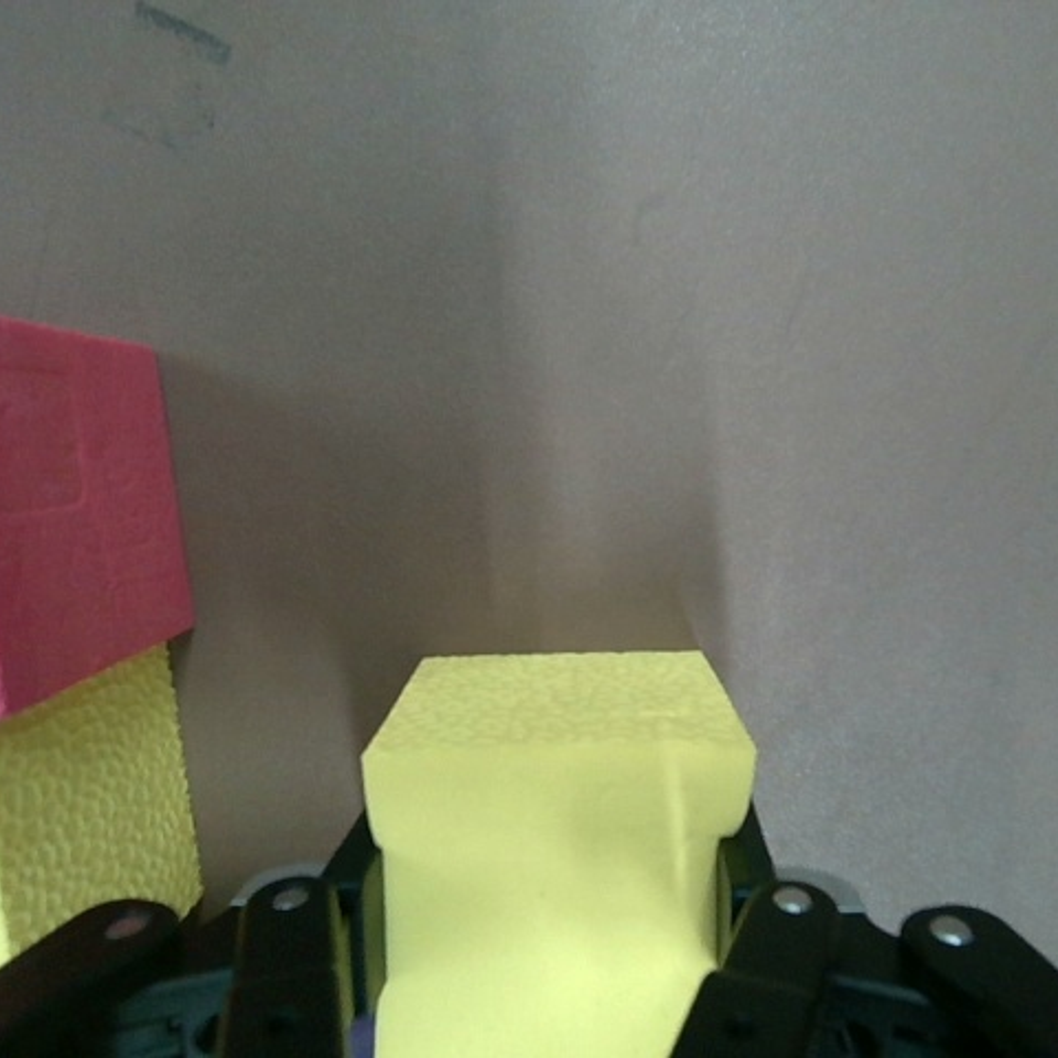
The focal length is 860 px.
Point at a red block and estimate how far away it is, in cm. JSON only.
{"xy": [45, 552], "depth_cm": 13.5}
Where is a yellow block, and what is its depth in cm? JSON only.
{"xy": [554, 794], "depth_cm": 13.2}
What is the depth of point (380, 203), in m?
0.173
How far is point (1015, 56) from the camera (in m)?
0.175
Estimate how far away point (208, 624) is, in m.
0.183
